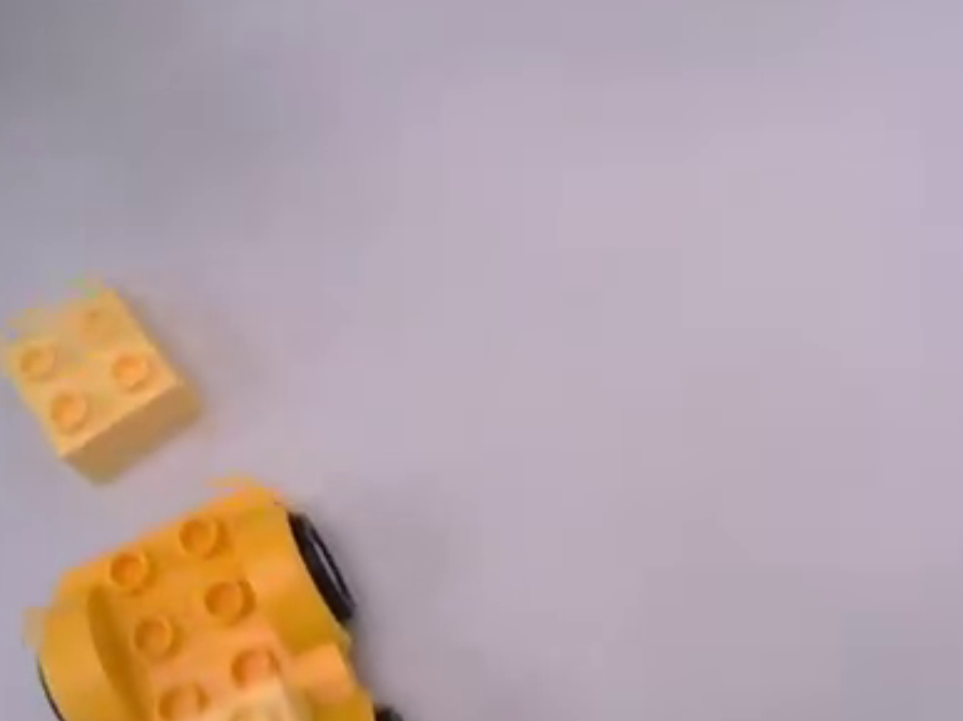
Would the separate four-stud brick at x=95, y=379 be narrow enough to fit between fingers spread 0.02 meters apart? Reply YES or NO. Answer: NO
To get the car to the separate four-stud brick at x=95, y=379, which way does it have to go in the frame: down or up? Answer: Up
